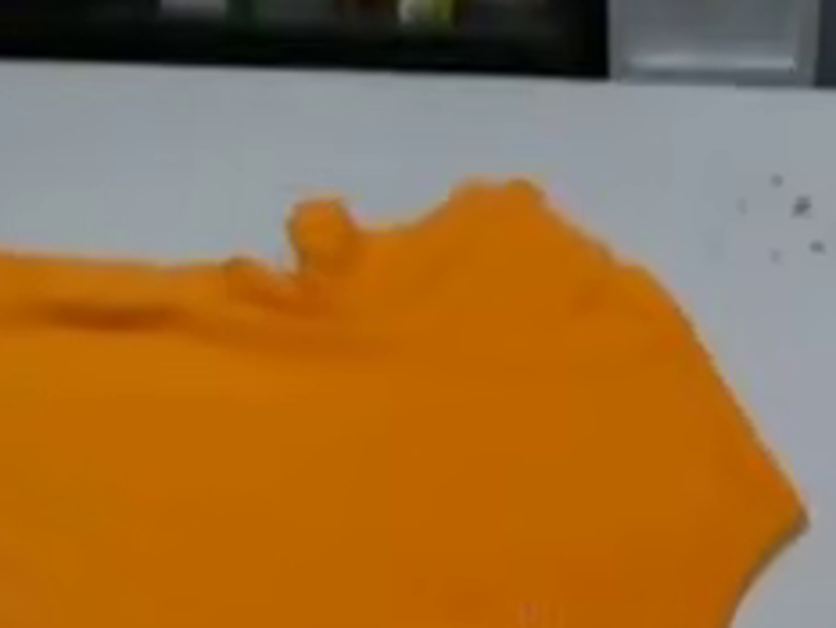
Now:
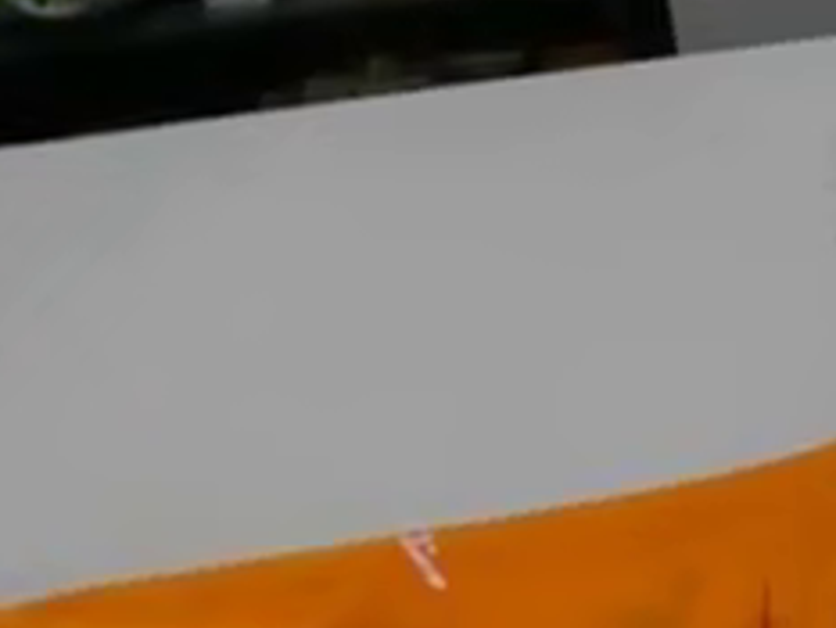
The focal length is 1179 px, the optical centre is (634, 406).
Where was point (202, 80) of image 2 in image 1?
hidden
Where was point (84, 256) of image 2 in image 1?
[2, 166]
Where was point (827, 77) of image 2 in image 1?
[733, 121]
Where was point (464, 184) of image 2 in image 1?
[384, 158]
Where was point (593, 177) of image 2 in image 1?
[505, 169]
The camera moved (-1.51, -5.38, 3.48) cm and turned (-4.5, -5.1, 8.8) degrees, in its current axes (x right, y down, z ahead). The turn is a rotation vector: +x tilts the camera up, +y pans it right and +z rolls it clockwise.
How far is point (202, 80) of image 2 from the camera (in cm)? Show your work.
In image 1: hidden, so can't triangulate
Depth by eye ≈ 217.5 cm
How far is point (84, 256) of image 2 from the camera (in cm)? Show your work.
In image 1: (2, 166)
Lens distortion: small
With the camera's turn undone = (2, 166) rotated by (4.5, 5.1, -8.8) degrees = (88, 171)
Shift in y = 171 - 256 = -85 px
Pixels from centre = 171 - 406 = -235 px
Depth = (focal length · move down - pixels from centre · move ahead) / shift = (1179 · (-5.38) - (-235) · 3.48) / (-85) = (-6343.02 - (-817.8)) / (-85) = -5525.22 / (-85) = 65.0 cm
